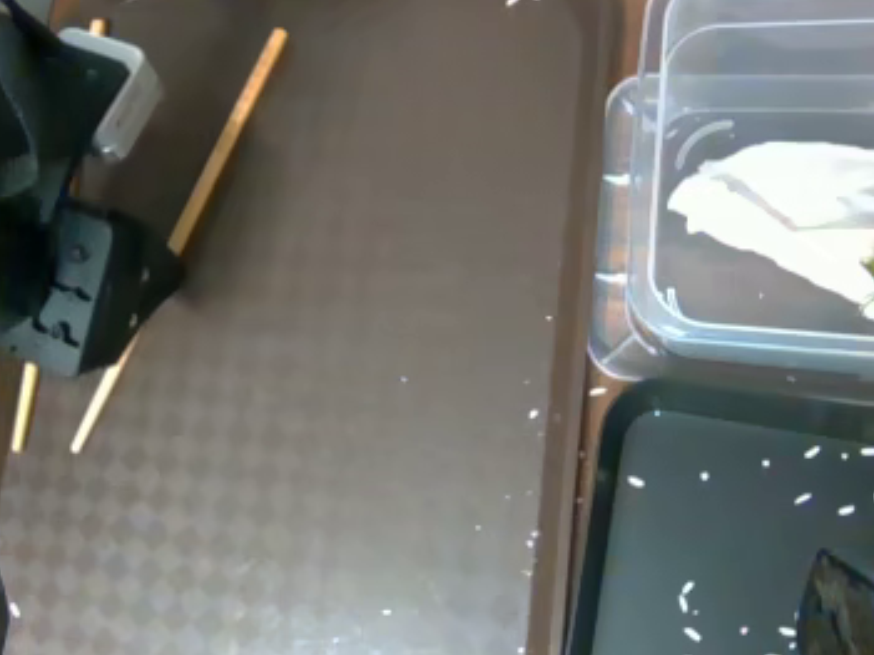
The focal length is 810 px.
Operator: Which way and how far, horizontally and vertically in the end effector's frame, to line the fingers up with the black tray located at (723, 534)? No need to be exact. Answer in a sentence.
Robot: It's 134 mm right and 144 mm down in the gripper's frame.
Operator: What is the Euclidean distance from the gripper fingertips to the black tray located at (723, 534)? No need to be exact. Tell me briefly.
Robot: 276 mm.
